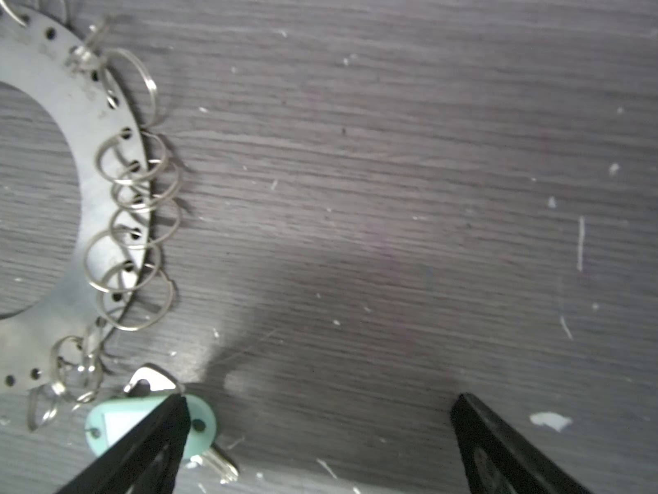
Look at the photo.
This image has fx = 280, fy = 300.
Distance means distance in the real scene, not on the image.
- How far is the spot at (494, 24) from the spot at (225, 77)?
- ~94 mm.
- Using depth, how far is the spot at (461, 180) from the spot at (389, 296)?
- ~45 mm.
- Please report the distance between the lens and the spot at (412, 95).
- ~96 mm.
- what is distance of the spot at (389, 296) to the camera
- ~98 mm.
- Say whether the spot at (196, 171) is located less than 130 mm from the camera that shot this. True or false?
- True.
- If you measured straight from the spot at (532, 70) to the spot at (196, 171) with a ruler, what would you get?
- ~120 mm.
